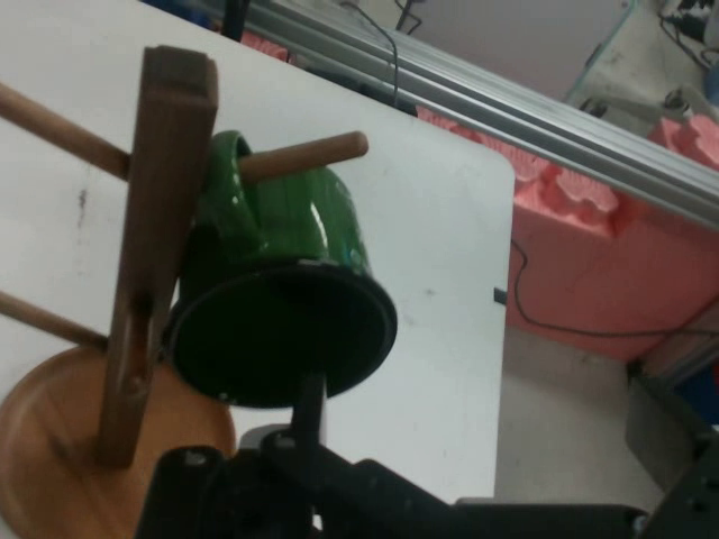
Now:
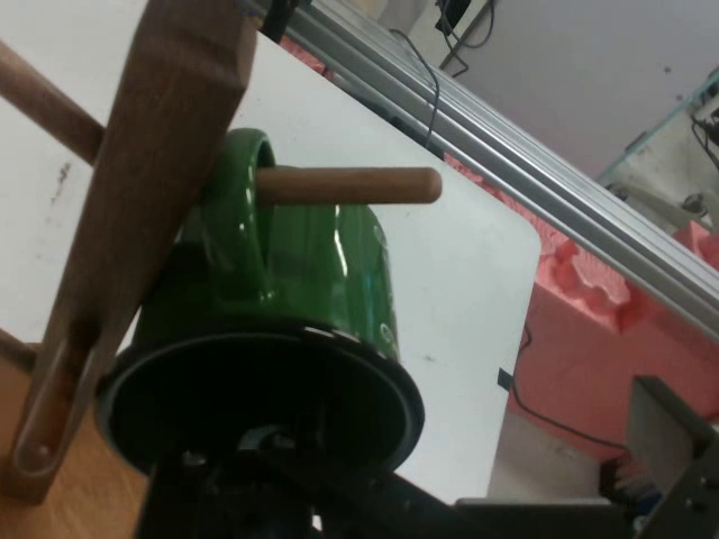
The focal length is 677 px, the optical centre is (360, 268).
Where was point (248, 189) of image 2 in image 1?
[235, 174]
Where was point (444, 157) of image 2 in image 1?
[416, 111]
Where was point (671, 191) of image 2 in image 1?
[650, 93]
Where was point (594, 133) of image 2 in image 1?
[553, 56]
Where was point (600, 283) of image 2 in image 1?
[587, 196]
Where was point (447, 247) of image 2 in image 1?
[428, 193]
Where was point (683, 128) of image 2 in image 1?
[652, 28]
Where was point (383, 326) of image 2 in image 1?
[353, 252]
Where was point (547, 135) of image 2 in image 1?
[509, 68]
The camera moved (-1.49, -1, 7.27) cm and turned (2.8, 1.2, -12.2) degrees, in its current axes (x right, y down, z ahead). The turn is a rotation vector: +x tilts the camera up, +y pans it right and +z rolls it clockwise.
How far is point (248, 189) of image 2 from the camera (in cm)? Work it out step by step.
Same point in image 1: (235, 174)
Lens distortion: small
With the camera's turn undone = (235, 174) rotated by (-2.8, -1.2, 12.2) degrees = (240, 181)
Disparity in x = 240 − 248 = -8 px, too small to triangulate
Depth ≈ 16.0 cm
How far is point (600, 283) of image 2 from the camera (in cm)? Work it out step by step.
Same point in image 1: (587, 196)
Lens distortion: small
With the camera's turn undone = (587, 196) rotated by (-2.8, -1.2, 12.2) degrees = (577, 277)
Disparity in x = 577 − 600 = -23 px
Pixels from centre = 577 − 360 = 217 px
Depth = (focal length × move right − pixels from centre × move ahead) ÷ disparity = (677 × (-1.49) − 217 × 7.27) ÷ (-23) = (-1008.73 − 1577.59) ÷ (-23) = -2586.32 ÷ (-23) = 112.4 cm
